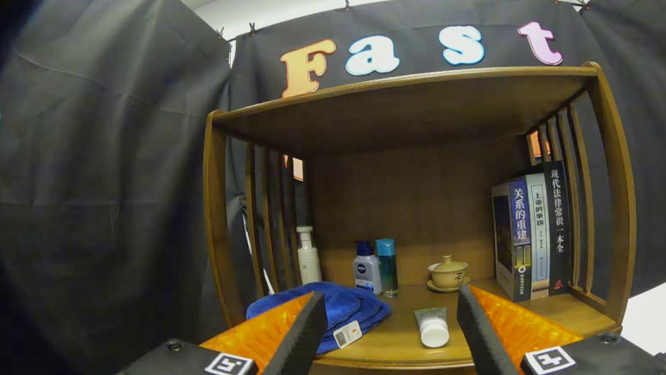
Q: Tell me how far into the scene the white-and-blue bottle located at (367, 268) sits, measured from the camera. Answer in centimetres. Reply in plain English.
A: 58.2 centimetres, roughly.
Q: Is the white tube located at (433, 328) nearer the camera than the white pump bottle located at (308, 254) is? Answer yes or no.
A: yes
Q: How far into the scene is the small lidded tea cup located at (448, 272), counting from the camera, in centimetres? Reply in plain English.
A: Roughly 51.0 centimetres.
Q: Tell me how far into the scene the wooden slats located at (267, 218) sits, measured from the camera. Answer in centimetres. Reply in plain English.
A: Its depth is about 52.5 centimetres.
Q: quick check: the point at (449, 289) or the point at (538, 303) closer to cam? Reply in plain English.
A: Looks like the point at (538, 303).
